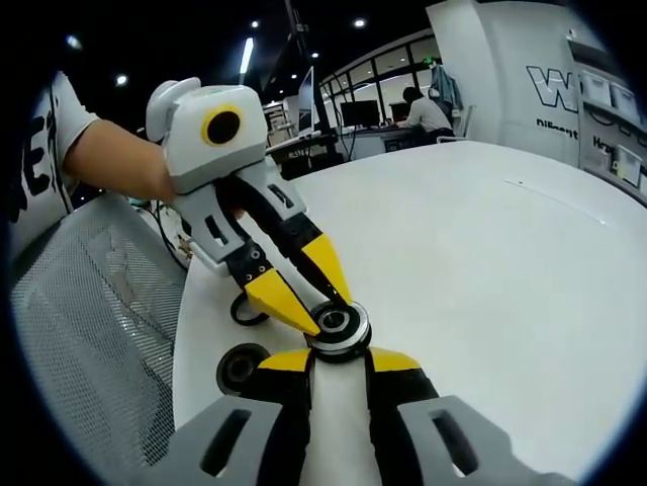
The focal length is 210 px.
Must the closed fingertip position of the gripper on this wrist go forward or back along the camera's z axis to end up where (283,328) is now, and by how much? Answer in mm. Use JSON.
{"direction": "forward", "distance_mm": 26}

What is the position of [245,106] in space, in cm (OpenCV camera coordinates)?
(-5.6, -9.0, 10.6)

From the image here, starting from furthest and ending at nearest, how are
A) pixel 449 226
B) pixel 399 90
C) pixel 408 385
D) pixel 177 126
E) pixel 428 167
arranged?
pixel 399 90 > pixel 428 167 > pixel 449 226 > pixel 177 126 > pixel 408 385

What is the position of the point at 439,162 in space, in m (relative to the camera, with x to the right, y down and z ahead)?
(0.279, -0.225, 0.481)

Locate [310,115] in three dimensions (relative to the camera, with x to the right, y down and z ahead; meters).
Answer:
(-0.077, -0.458, 0.638)

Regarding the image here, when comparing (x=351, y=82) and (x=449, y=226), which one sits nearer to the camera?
(x=449, y=226)

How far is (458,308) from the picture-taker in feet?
0.423

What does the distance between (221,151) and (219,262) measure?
0.071 m

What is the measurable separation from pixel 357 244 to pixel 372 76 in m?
4.324

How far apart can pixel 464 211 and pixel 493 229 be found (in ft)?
0.190

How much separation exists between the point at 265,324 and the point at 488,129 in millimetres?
2177

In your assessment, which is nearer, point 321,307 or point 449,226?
point 321,307

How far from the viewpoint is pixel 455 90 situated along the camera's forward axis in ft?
4.789

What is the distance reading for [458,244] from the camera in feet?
0.621

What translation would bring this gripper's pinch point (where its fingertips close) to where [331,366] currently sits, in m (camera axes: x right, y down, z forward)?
(-0.005, 0.011, -0.008)

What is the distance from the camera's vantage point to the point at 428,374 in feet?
0.317

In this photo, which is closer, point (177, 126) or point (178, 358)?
point (177, 126)

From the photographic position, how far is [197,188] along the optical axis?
0.123m

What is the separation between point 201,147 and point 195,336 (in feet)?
0.522

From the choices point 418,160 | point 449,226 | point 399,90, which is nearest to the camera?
point 449,226

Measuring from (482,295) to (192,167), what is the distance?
0.717ft

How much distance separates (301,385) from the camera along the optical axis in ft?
0.237

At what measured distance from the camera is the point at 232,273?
116mm

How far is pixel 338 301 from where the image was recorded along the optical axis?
13.2 centimetres

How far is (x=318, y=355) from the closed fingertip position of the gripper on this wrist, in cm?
1.5

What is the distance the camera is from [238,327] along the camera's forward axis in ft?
0.523

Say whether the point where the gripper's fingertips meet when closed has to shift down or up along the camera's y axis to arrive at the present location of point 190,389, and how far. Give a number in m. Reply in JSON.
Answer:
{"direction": "down", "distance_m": 0.044}
